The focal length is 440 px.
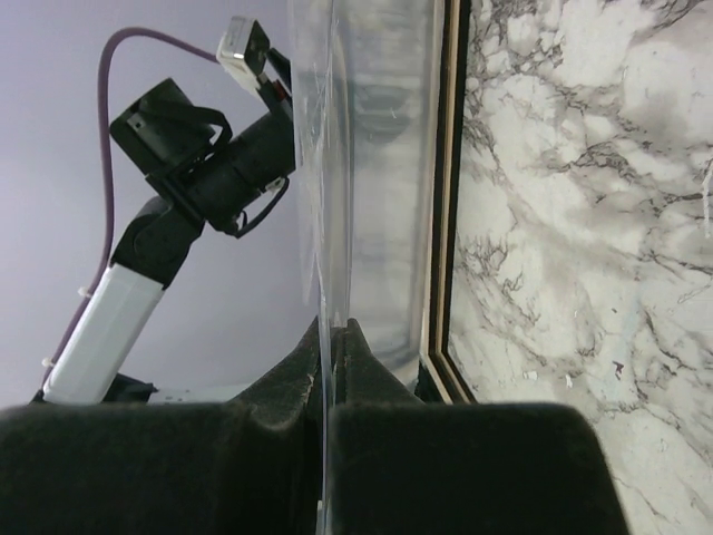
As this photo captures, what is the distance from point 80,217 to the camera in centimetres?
69.4

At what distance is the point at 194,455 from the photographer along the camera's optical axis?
3.1cm

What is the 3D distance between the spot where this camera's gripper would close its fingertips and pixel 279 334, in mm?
724

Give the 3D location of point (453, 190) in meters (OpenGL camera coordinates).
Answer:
(0.085, 0.073, -0.395)

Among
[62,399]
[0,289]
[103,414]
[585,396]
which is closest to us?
[103,414]

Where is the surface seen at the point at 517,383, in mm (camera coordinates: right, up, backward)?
(117, -84, -324)

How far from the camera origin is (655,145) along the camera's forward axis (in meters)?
0.181

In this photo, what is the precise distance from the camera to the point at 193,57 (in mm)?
624

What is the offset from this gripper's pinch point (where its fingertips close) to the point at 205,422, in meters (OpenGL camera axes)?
(-0.006, 0.008, 0.116)

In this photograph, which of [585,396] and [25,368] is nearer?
[585,396]

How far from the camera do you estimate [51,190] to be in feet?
2.197

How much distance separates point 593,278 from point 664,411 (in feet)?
0.232

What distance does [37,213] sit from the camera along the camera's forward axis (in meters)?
0.680

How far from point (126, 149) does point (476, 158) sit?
0.297 metres

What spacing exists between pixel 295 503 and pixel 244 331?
80.4 cm

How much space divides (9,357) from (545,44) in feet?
3.097

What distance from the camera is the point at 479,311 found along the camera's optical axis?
380mm

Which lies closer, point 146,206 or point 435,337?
point 146,206

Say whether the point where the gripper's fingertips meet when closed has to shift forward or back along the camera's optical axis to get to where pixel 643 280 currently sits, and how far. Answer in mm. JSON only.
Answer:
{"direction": "forward", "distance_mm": 46}

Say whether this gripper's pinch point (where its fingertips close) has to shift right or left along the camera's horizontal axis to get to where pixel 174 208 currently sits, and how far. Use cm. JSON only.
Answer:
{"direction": "left", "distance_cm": 16.1}

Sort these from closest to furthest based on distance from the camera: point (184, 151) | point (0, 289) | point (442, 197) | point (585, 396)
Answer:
point (585, 396)
point (184, 151)
point (442, 197)
point (0, 289)

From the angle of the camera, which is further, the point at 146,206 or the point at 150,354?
the point at 150,354

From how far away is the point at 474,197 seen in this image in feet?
1.197

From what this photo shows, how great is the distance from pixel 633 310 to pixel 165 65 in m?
0.665

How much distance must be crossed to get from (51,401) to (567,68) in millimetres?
541

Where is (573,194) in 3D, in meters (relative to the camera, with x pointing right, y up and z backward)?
(0.117, 0.042, -0.238)

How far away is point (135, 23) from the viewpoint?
596 mm
